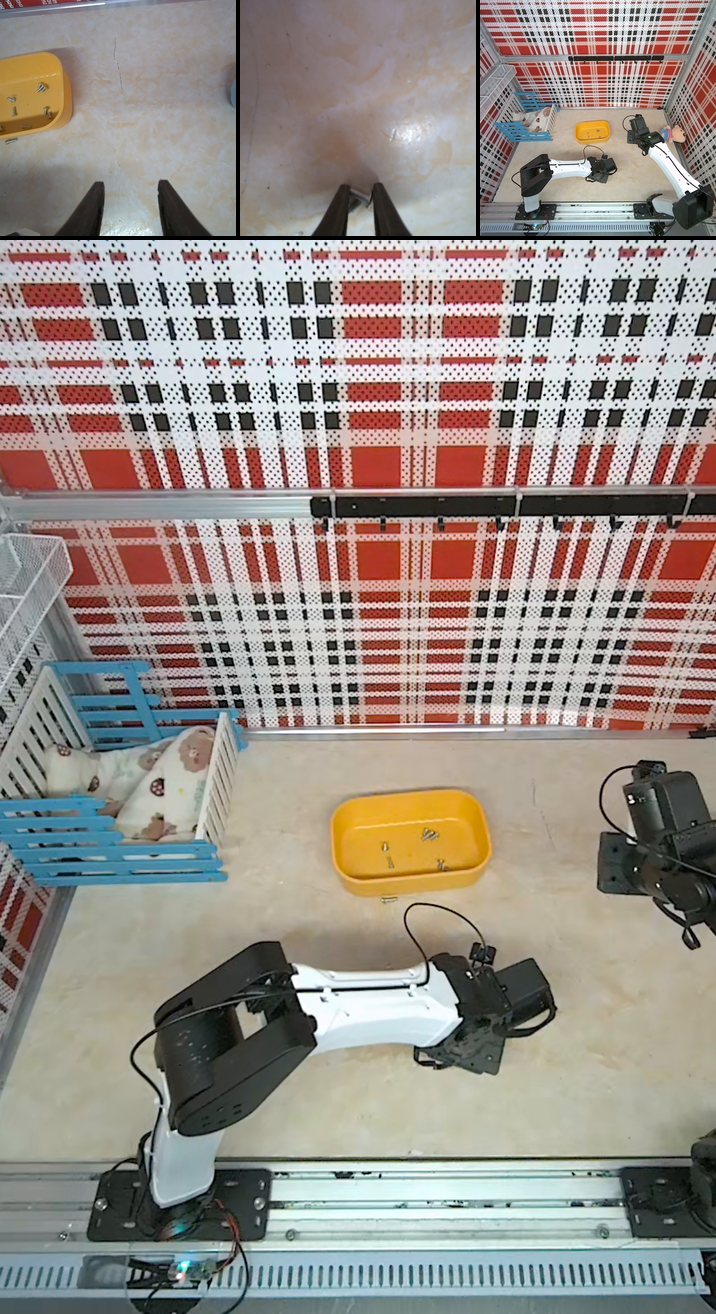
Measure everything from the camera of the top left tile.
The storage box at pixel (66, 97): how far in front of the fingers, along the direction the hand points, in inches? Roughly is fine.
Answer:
8 inches.
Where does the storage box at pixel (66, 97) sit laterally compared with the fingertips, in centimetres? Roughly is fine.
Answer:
14 centimetres left.
